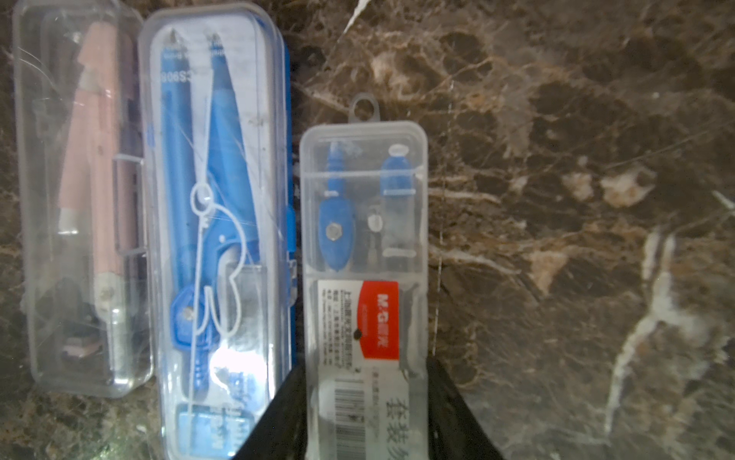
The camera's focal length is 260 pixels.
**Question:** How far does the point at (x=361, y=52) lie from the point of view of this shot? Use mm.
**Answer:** approximately 95 millimeters

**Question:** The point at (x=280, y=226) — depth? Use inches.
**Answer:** approximately 3.5 inches

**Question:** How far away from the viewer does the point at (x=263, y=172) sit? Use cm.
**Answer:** approximately 8.7 centimeters

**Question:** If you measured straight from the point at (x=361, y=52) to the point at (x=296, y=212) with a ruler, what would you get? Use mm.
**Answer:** approximately 60 millimeters

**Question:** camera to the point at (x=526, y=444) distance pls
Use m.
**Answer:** approximately 0.097 meters

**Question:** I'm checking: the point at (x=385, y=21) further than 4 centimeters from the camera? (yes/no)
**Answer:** yes

